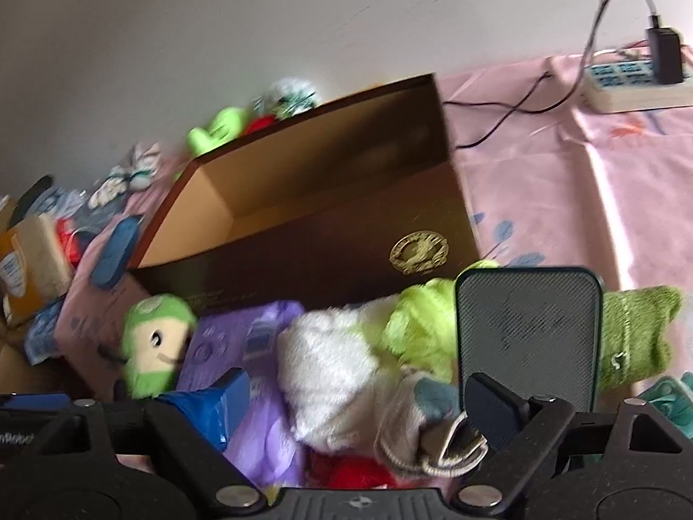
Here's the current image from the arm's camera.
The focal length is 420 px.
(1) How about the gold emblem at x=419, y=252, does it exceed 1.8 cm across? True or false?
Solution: True.
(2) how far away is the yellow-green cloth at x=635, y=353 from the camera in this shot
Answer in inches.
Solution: 8.0
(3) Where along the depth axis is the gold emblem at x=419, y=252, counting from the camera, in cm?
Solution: 29.7
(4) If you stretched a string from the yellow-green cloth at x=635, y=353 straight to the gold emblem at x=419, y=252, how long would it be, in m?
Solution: 0.165
